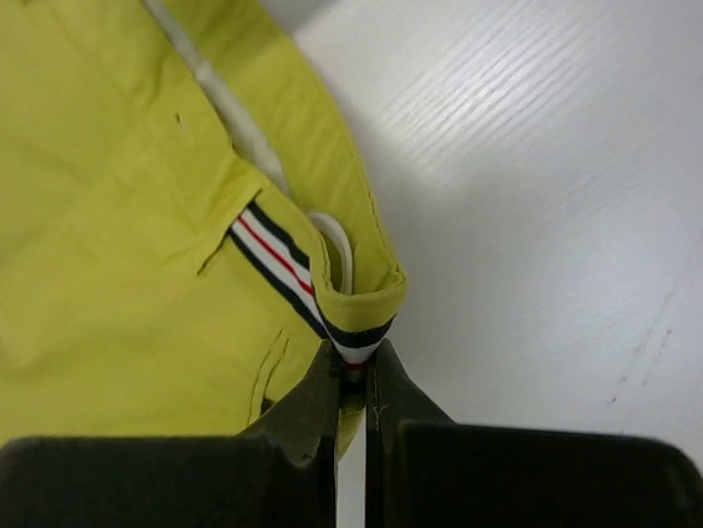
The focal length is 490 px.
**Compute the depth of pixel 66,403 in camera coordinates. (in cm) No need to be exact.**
23 cm

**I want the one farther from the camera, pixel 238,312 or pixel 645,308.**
pixel 645,308

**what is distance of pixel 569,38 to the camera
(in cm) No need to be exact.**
22 cm

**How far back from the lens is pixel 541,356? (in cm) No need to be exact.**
26 cm

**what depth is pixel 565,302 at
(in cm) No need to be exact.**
25 cm

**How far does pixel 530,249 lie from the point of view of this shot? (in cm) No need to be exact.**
25 cm

